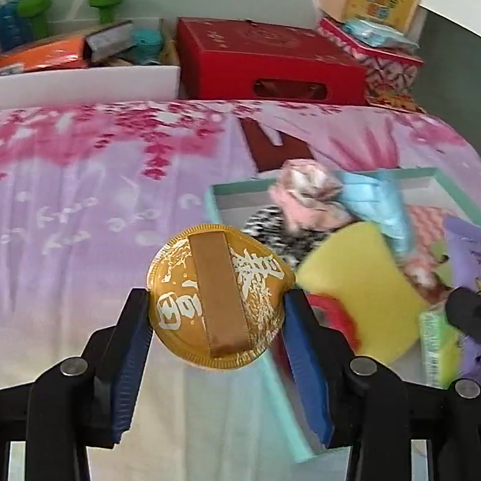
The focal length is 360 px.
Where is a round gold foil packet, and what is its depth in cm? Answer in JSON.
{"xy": [218, 296], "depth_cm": 11.3}
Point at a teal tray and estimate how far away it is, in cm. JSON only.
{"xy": [293, 441], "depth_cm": 18.0}
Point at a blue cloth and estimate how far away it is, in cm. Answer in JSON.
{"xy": [378, 202], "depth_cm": 23.6}
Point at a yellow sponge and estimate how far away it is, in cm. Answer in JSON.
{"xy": [364, 301], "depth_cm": 22.3}
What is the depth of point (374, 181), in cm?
25.1
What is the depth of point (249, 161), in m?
0.405
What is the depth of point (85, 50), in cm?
45.4
